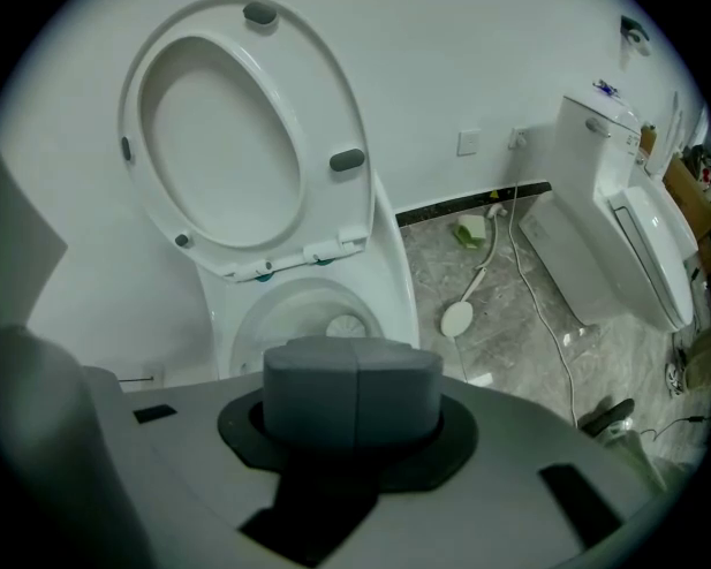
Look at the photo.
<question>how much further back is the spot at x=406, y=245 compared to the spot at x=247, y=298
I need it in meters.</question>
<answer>about 0.410 m</answer>
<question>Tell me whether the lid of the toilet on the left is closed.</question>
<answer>No, it's raised.</answer>
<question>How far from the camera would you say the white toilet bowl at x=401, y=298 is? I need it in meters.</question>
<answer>about 0.249 m</answer>
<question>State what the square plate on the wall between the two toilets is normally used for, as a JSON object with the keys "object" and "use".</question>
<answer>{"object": "wall outlet", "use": "supplying electricity to plugged-in devices"}</answer>
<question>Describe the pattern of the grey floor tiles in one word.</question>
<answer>Marbled</answer>
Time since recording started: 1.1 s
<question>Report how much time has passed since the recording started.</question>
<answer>1.1 seconds have passed since the recording started.</answer>
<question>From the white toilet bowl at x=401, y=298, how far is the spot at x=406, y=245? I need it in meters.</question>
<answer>about 0.557 m</answer>
